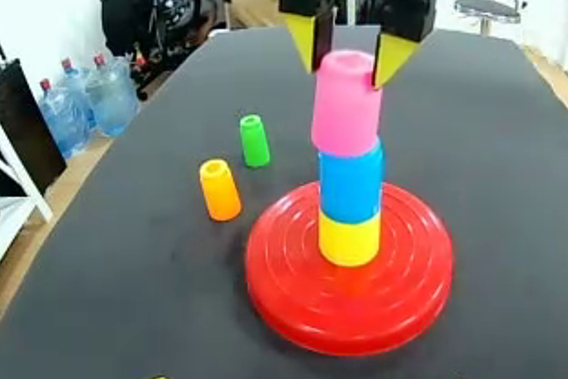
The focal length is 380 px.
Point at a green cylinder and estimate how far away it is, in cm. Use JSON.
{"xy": [257, 155], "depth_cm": 40.8}
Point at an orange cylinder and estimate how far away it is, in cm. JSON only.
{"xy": [215, 179], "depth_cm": 33.6}
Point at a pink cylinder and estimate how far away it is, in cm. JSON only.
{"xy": [346, 115], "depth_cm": 20.3}
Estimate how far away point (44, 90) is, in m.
1.584
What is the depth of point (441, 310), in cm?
28.5
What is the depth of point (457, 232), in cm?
33.8
